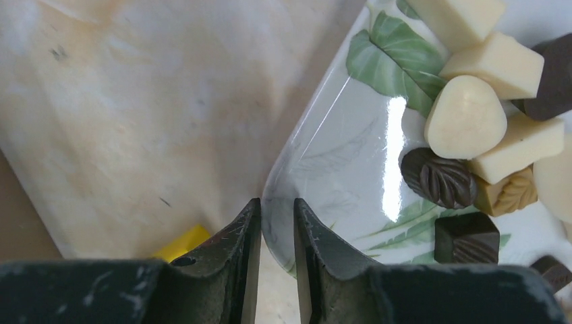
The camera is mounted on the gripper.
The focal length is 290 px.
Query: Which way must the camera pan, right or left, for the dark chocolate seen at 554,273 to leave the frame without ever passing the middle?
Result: Left.
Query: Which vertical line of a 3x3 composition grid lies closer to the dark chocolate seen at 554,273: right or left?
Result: Right.
